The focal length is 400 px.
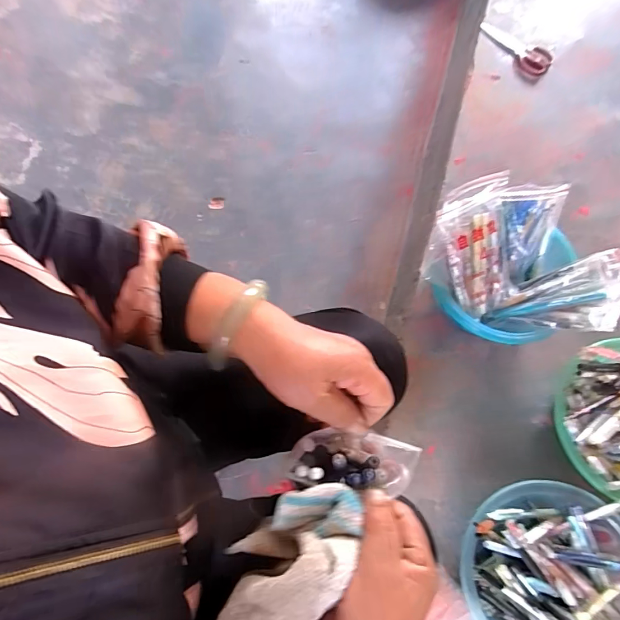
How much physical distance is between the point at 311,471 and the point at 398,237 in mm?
746

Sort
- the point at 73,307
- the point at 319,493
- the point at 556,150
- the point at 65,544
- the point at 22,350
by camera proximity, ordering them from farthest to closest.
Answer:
the point at 556,150
the point at 319,493
the point at 73,307
the point at 22,350
the point at 65,544

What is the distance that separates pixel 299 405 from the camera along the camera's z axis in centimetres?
26.6

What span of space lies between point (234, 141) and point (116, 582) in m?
0.969

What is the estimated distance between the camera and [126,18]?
1.105 m

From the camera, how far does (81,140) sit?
933 millimetres

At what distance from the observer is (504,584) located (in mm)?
517

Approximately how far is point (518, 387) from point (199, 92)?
93.8cm

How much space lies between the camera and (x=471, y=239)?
0.619m

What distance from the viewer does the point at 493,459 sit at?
62.8cm

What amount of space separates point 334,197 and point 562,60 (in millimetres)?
503

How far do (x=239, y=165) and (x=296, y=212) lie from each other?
0.563 feet

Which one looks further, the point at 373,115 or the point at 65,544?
the point at 373,115

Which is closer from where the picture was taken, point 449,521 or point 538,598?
point 538,598

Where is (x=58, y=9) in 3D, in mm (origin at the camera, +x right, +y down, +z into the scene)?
(-677, -786, 1107)

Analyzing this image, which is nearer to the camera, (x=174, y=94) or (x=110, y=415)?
(x=110, y=415)

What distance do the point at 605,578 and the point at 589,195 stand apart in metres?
0.636

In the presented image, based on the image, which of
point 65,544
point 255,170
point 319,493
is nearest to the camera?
point 65,544

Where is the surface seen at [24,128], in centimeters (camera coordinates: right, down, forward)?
(-68.3, -42.5, 94.2)

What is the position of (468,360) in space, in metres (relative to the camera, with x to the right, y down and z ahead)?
(0.250, 0.089, 0.679)

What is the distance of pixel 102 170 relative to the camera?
0.938 meters

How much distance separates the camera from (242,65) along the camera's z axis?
1.074m

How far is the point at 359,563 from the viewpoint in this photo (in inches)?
9.55
